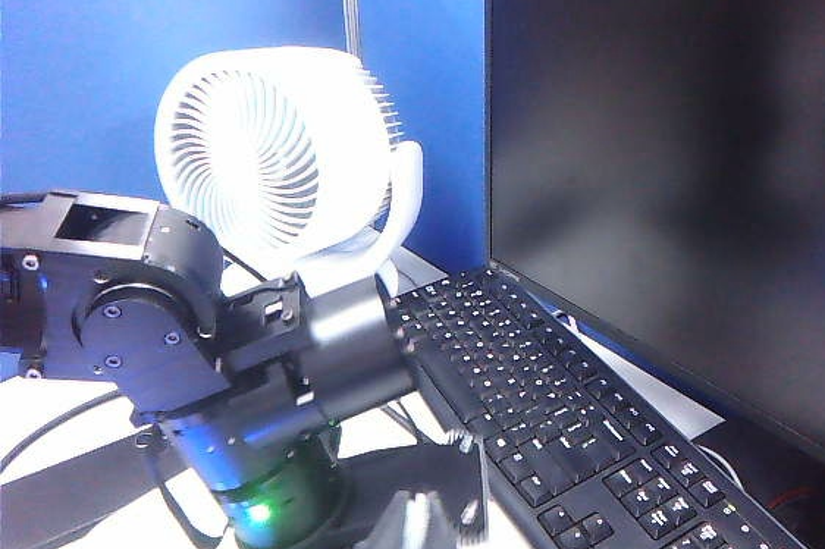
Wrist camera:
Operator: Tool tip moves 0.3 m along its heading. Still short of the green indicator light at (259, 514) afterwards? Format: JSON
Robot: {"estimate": false}
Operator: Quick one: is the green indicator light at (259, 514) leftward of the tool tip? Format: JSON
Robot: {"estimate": true}
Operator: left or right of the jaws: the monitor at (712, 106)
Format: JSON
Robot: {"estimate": "right"}
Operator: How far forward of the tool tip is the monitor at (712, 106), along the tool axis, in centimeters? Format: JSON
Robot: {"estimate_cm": 27.3}
